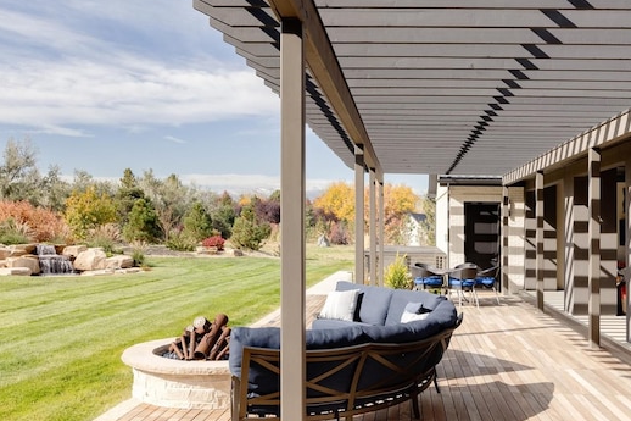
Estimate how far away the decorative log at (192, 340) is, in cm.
546.5
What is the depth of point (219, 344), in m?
5.488
